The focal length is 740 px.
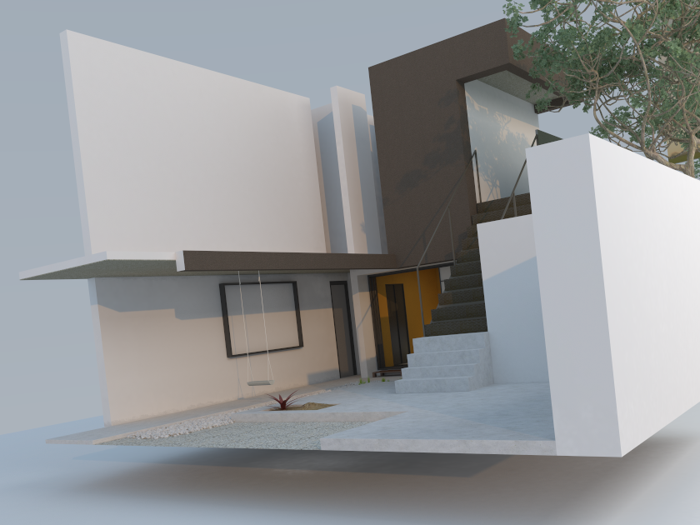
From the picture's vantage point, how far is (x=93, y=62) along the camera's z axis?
1132 centimetres

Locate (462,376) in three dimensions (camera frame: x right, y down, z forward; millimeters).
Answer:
(1520, 1539, 9891)

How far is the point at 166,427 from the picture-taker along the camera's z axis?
9884 mm

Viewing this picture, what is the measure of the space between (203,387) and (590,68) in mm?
7762

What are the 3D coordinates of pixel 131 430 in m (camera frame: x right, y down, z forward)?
(-2.95, 2.26, 9.72)

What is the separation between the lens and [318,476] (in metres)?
8.76

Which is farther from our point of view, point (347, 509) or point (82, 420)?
point (82, 420)

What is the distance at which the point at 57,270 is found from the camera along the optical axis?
9.45m

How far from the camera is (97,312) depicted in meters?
10.7

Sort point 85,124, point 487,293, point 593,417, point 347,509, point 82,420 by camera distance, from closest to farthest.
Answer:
point 593,417, point 347,509, point 487,293, point 85,124, point 82,420

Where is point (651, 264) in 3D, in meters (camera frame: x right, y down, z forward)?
(2.62, 0.02, 6.47)

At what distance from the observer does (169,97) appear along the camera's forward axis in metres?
12.4

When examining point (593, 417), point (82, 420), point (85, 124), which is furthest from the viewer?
point (82, 420)

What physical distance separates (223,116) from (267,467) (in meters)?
6.59

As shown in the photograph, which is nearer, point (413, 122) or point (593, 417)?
point (593, 417)

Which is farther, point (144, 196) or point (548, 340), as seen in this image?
point (144, 196)

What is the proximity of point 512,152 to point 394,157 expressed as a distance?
2.53 m

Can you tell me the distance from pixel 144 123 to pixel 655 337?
8.61 meters

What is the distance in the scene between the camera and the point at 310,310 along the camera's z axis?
14.6 metres

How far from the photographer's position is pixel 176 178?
12.3 m

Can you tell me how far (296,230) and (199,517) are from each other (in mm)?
7955

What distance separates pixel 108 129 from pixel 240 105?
307 centimetres

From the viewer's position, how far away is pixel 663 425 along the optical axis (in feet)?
20.5
